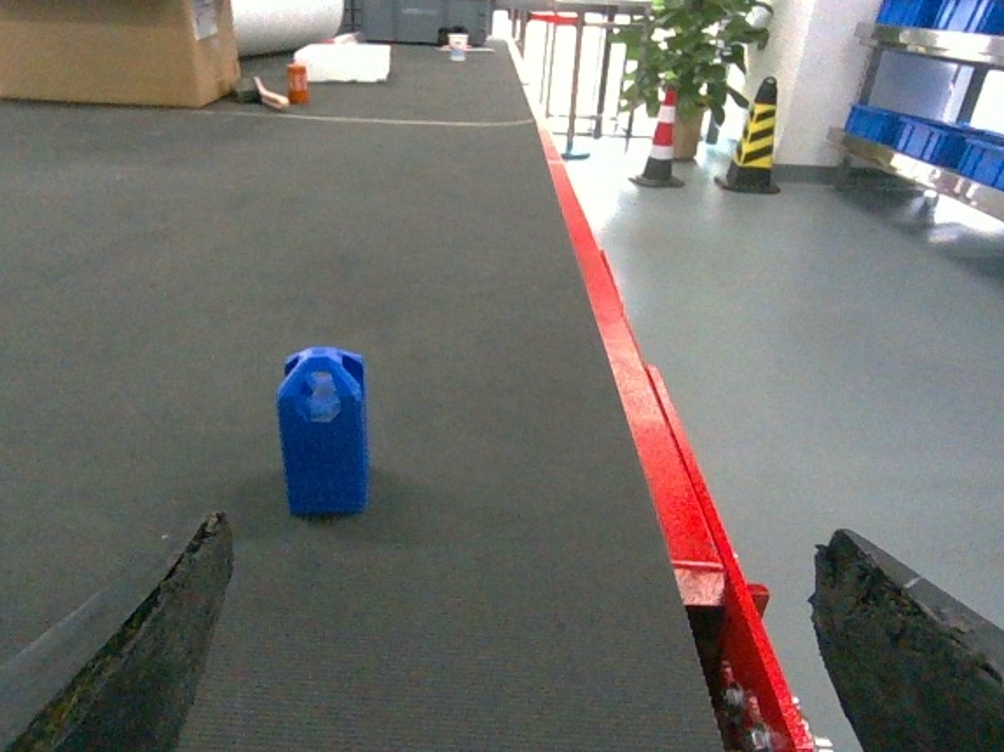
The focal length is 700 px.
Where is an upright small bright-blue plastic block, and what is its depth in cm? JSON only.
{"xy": [325, 431], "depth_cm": 37.2}
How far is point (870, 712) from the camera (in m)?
0.086
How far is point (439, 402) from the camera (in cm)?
51.4
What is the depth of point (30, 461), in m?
0.445
